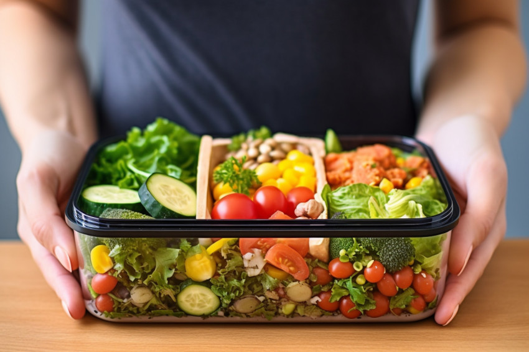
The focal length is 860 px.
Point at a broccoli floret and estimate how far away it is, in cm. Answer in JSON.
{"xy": [134, 244], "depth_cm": 50.3}
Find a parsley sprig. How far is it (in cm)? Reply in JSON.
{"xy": [236, 175], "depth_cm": 58.4}
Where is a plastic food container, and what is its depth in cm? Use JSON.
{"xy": [246, 278], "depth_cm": 50.9}
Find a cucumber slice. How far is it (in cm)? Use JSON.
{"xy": [109, 199], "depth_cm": 55.1}
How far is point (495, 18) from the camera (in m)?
0.75
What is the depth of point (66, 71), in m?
0.73
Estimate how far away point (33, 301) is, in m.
0.56
